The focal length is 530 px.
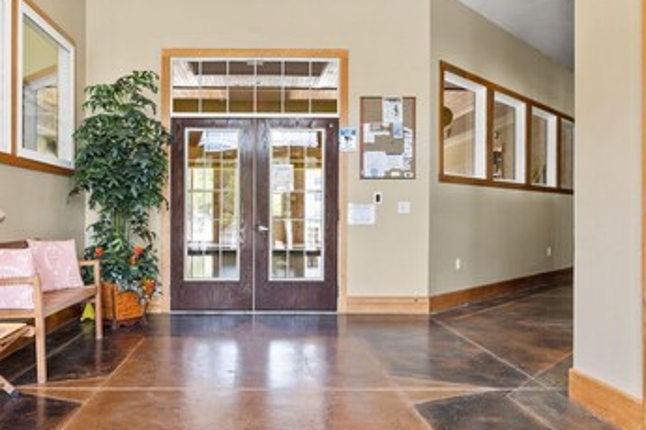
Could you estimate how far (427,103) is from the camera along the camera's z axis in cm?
558

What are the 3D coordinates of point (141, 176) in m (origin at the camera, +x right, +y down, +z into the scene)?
(-1.68, -0.35, 4.67)

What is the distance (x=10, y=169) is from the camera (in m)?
3.54

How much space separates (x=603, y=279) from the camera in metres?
2.80

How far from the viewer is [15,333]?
8.31 feet

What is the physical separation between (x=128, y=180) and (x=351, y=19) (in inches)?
110

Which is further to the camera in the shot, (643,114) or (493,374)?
(493,374)

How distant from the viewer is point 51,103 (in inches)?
176

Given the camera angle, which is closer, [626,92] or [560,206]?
[626,92]

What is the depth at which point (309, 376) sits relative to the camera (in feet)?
10.7

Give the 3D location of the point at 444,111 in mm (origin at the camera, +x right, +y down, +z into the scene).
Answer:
(1285, -1131, 5978)

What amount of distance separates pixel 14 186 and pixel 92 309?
151 centimetres

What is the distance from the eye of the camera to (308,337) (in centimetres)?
433

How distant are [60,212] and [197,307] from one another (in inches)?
65.0

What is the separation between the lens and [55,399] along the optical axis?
270cm

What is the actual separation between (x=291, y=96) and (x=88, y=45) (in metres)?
2.12

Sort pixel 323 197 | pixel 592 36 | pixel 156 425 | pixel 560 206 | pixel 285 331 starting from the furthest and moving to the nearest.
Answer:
1. pixel 560 206
2. pixel 323 197
3. pixel 285 331
4. pixel 592 36
5. pixel 156 425

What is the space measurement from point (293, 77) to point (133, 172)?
1963mm

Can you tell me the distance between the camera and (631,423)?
2576mm

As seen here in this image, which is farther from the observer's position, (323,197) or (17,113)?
(323,197)

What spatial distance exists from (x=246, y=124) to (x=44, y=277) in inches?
102

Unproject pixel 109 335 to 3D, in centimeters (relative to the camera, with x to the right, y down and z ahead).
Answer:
(-178, 100, 418)

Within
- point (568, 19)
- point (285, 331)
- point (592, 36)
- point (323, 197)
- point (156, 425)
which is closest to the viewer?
point (156, 425)
